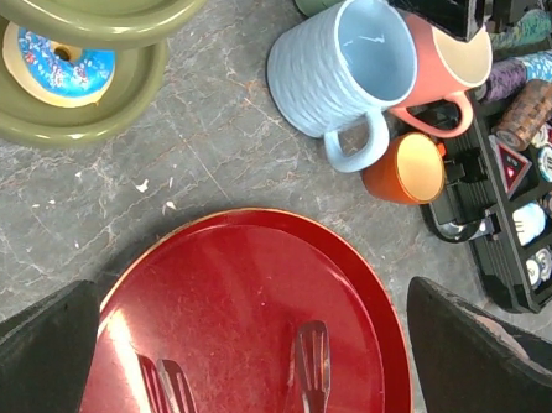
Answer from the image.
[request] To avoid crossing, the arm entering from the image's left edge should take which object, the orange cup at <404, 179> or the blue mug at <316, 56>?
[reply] The blue mug
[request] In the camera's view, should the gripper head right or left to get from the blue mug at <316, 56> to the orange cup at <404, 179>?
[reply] Right
